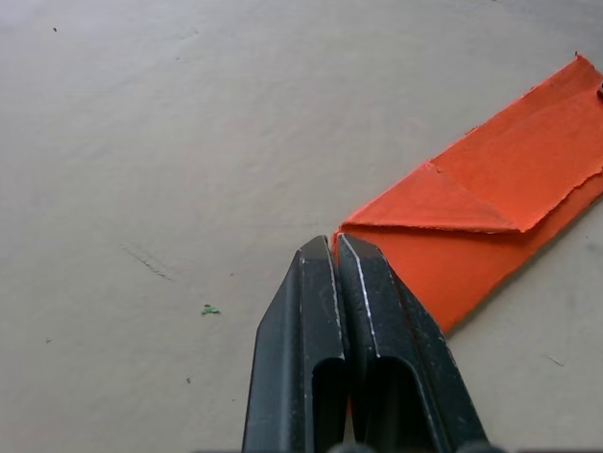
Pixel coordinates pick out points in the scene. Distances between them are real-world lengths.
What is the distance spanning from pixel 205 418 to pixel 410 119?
0.110 meters

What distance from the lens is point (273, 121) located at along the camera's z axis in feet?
0.425

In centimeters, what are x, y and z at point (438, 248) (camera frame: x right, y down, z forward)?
(3.8, 0.6, 10.6)

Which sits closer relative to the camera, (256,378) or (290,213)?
(256,378)

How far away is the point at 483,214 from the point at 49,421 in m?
0.123

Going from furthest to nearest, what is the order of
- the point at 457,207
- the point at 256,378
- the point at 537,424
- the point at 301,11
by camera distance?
the point at 301,11, the point at 457,207, the point at 537,424, the point at 256,378

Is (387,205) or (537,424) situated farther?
(387,205)

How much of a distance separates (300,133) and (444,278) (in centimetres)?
6.5

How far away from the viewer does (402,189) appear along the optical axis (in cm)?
11.6

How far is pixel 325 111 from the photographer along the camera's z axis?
0.131 m

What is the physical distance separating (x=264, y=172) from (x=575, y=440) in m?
0.106

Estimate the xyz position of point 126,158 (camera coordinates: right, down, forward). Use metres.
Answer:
(-0.057, -0.022, 0.123)

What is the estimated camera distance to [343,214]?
0.374 feet

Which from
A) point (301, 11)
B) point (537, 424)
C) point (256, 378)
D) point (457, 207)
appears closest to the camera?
point (256, 378)

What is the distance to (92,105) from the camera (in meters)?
0.134

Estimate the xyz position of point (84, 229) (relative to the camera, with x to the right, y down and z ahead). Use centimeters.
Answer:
(-6.4, 0.1, 11.2)

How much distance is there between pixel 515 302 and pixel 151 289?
0.326 ft

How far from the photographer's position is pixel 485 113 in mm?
133

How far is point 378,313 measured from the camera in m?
0.066

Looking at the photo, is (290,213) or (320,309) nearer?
(320,309)

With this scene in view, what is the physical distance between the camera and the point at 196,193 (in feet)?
0.383

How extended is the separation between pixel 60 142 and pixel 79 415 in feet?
0.286

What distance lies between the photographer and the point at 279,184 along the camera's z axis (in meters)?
0.118
